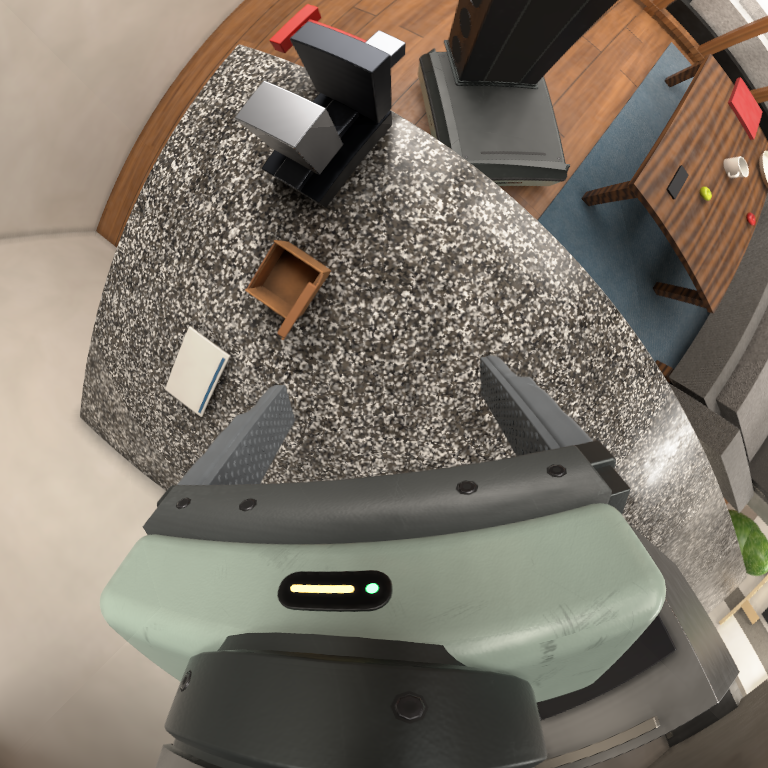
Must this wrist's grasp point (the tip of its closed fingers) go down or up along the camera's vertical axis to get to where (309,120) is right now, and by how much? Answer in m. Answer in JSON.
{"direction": "up", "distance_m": 0.243}

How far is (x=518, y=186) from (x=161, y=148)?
1.686 meters

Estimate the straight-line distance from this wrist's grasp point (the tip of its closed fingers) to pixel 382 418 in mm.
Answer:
354

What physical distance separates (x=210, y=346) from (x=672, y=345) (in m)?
2.061

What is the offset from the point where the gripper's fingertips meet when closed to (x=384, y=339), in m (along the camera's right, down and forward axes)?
(0.001, -0.070, 0.302)

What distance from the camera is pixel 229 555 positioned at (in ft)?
0.177

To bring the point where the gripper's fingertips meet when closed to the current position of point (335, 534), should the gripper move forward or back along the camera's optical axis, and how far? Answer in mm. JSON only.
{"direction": "back", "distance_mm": 127}

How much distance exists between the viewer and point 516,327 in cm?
47.4

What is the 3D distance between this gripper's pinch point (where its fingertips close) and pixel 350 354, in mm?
320

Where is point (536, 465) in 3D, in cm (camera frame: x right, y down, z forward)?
(3.4, 1.8, 6.8)

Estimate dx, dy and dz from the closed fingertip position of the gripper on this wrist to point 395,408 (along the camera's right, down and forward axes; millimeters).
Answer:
(19, 36, 343)

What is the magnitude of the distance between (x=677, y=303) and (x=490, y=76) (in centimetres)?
145.4

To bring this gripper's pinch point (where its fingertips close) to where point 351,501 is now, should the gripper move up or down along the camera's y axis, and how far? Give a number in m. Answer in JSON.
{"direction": "down", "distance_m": 0.022}

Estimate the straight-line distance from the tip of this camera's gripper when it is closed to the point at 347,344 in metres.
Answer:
0.318

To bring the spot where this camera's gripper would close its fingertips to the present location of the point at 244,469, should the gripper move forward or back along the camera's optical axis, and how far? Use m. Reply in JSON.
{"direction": "back", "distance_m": 0.062}

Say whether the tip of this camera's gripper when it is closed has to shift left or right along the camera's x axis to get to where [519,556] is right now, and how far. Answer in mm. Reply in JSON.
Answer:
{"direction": "right", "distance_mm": 22}

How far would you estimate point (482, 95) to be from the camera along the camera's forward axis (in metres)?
0.791

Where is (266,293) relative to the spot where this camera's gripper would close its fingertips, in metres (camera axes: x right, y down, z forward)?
(-0.169, -0.134, 0.257)

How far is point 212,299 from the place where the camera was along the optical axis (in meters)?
0.469

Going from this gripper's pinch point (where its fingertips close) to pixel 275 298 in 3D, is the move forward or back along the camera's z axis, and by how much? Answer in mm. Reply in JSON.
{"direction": "forward", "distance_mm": 264}
